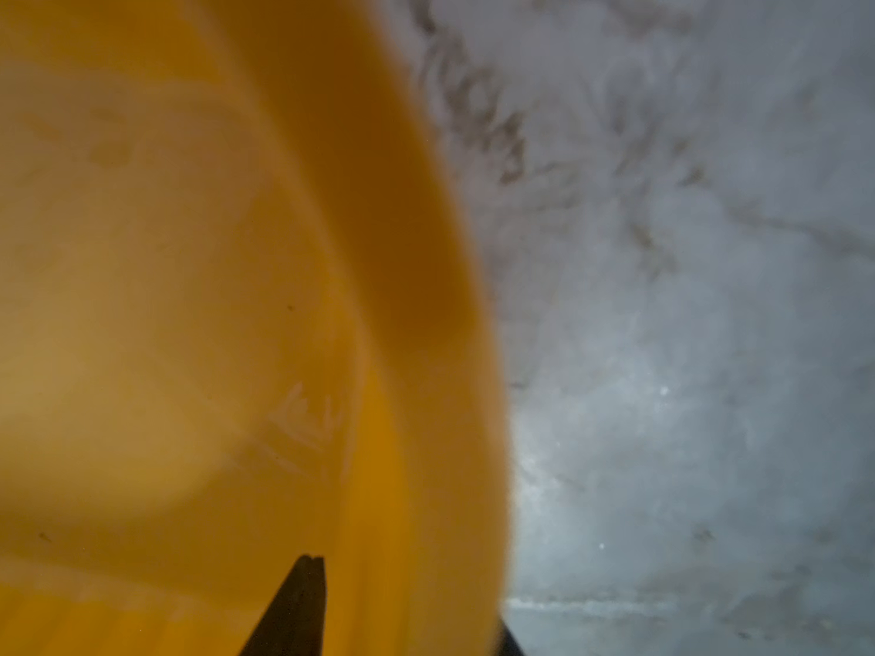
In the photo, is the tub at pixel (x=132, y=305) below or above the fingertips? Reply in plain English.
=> In the photo, the tub at pixel (x=132, y=305) is above the fingertips.
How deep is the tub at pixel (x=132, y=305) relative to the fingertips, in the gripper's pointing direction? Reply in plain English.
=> For the fingertips to be even with the tub at pixel (x=132, y=305), the arm must advance 2.1 centimeters.
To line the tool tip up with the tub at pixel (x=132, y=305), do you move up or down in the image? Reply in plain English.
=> To be aimed dead at the tub at pixel (x=132, y=305), I should move in my camera view up.
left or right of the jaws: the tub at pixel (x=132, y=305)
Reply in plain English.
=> With respect to the fingers, the tub at pixel (x=132, y=305) is located on the left.
